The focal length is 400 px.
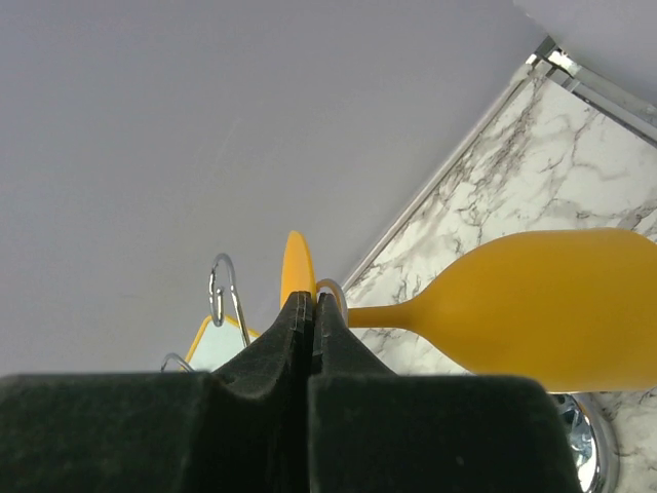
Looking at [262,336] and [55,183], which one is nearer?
[262,336]

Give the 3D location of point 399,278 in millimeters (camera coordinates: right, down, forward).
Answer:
(102, 44, 602)

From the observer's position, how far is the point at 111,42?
1.146 feet

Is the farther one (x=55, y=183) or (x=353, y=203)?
(x=353, y=203)

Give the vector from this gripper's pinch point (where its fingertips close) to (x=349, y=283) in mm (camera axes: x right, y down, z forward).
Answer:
(36, 40, 544)

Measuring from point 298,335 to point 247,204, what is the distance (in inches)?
17.18

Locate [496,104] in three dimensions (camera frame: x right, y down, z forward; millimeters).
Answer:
(218, -193, 530)

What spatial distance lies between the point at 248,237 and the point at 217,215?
0.203 feet

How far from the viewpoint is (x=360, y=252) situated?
2.186 ft

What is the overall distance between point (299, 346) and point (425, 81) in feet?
1.54

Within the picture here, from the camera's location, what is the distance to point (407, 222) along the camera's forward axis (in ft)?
2.02

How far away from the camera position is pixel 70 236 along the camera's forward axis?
45.7cm

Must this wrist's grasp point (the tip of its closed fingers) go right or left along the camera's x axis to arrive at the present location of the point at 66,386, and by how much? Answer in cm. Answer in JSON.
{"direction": "left", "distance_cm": 1.6}

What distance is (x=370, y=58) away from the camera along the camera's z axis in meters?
0.44

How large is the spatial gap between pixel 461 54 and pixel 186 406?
1.756 feet

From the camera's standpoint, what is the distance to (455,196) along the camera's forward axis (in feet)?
1.81

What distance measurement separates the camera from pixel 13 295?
1.583ft

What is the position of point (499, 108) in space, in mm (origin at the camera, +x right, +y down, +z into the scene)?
(221, -186, 526)

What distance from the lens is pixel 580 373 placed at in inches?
6.40

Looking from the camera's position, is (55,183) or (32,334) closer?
(55,183)

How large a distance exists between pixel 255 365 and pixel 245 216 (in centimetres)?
46.4

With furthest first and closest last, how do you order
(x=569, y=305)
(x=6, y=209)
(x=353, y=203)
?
(x=353, y=203), (x=6, y=209), (x=569, y=305)

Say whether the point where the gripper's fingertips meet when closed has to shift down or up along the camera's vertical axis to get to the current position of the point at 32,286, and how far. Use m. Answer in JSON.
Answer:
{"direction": "down", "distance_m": 0.025}

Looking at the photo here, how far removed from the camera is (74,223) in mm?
449

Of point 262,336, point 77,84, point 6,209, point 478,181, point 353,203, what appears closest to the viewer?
point 262,336

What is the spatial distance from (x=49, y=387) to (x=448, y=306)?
0.16 meters

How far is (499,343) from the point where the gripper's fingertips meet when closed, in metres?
0.08
